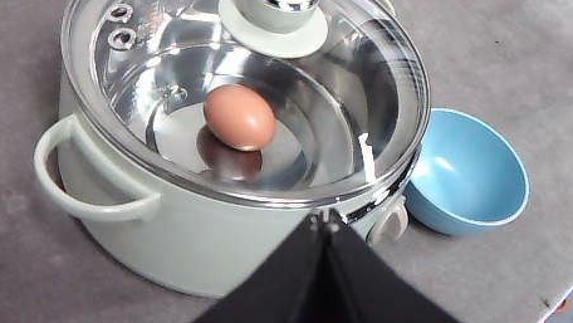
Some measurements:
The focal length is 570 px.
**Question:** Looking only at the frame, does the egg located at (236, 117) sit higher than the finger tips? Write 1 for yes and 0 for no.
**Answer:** 1

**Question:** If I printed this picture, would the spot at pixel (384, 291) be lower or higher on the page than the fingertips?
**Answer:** lower

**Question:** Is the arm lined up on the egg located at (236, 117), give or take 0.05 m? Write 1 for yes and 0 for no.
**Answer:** 0

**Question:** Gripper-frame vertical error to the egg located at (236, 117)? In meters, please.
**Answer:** down: 0.076 m

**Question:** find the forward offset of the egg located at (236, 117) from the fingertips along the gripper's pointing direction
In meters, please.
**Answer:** 0.272 m

